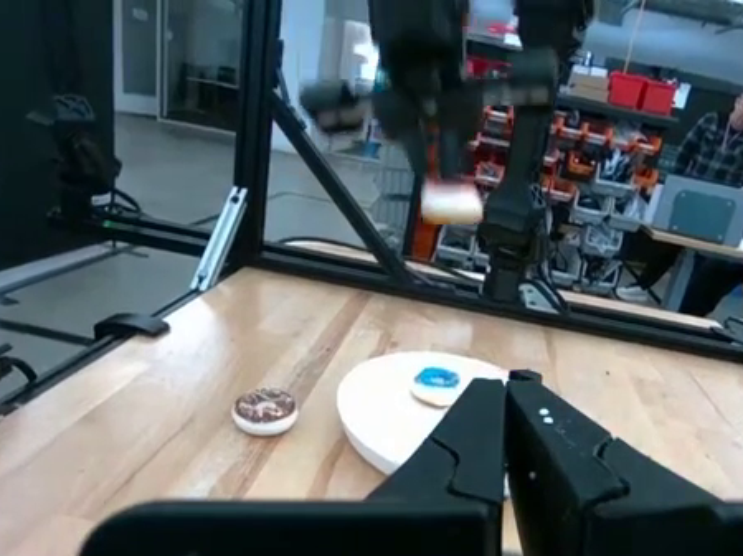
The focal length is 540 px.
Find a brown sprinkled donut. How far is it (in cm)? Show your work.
Location: (266, 405)
Edges: (234, 409), (293, 401)
Size in pixels = sqrt((293 - 234)**2 + (409 - 401)**2) = 60 px
Physical size ~ 4.3 cm
Depth = focal length * physical size / size in pixels = 540 * 4.3 / 60 = 38.7 cm
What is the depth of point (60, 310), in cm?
208.6
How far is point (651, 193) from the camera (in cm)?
206.1
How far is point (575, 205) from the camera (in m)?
2.083
